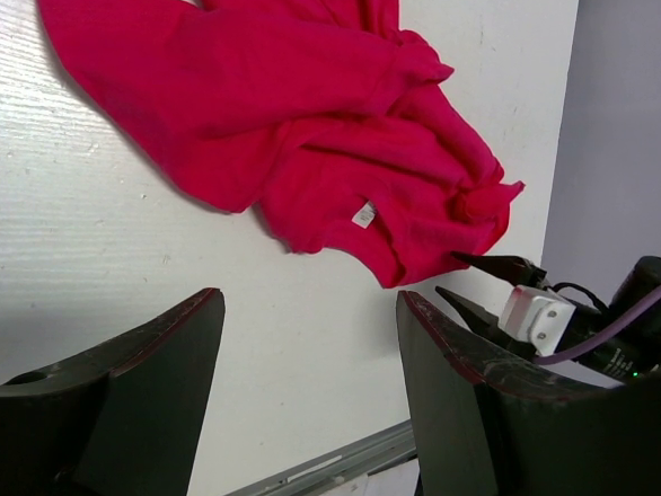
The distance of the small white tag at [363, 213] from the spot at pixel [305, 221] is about 85 mm.
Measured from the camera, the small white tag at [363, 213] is 418 mm away.
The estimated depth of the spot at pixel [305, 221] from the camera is 350 mm.
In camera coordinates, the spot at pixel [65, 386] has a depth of 68 mm.
